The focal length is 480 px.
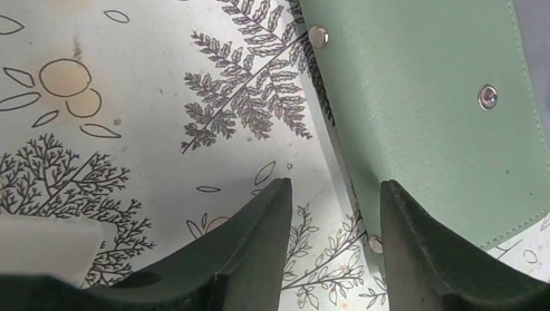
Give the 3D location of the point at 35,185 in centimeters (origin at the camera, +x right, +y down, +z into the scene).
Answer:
(-5.8, 0.7, 12.7)

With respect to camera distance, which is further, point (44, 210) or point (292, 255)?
point (292, 255)

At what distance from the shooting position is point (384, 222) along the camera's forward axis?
135 mm

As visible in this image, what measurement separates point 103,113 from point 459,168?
113mm

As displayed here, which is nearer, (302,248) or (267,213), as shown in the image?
(267,213)

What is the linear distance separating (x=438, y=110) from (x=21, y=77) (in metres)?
0.121

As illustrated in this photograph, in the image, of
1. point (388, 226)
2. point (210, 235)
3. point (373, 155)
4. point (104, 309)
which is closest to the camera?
point (104, 309)

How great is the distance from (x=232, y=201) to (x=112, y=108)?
4.3cm

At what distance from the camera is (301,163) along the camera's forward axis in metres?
0.157

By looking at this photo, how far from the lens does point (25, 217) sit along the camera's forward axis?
127 mm

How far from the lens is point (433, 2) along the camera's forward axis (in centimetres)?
15.2

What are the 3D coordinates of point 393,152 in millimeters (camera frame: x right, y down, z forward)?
(38, -1, 151)

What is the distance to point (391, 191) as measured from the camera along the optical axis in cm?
12.9

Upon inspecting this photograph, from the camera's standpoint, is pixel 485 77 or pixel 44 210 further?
pixel 485 77

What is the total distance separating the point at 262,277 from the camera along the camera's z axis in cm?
10.6

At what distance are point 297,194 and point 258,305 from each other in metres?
0.060

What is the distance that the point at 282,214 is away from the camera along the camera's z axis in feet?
0.455

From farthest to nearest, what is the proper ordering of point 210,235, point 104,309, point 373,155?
point 373,155 → point 210,235 → point 104,309

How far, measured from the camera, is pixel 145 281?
0.078 metres

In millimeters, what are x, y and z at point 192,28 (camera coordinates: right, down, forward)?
(-23, -36, 138)

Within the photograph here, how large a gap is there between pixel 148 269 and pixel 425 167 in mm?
101

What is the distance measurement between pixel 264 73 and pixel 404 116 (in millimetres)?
47

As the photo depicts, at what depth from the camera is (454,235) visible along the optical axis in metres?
0.095
